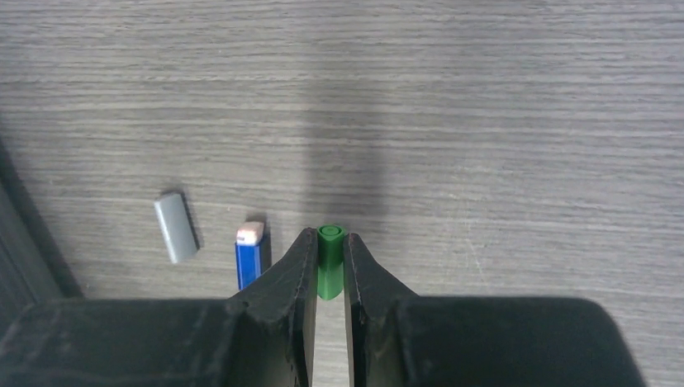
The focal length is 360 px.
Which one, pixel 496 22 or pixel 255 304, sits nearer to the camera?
pixel 255 304

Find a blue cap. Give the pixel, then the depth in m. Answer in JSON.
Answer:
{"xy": [249, 257], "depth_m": 0.152}

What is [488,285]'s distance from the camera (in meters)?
0.159

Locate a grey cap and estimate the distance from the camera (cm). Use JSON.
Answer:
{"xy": [175, 228], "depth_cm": 15.7}

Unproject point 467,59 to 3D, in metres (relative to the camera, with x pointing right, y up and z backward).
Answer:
(0.047, 0.050, -0.135)

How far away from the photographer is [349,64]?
0.455 ft

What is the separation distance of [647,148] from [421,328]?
0.154 m

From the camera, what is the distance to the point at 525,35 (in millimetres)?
131

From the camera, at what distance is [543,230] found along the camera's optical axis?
0.150 metres

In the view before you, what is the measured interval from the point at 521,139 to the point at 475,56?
0.037 m

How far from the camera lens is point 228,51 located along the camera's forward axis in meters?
0.141

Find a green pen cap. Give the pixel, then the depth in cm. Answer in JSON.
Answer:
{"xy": [330, 263], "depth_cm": 13.6}

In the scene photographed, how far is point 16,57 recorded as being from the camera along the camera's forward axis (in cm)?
14.9

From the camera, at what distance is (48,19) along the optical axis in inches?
5.66

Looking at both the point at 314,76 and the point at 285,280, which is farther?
the point at 314,76

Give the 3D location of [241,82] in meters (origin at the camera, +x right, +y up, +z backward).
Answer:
(-0.041, 0.045, -0.144)

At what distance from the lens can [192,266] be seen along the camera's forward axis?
6.69 inches

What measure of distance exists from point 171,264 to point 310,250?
90mm

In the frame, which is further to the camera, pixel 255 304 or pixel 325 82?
pixel 325 82

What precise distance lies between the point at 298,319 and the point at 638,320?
0.542ft
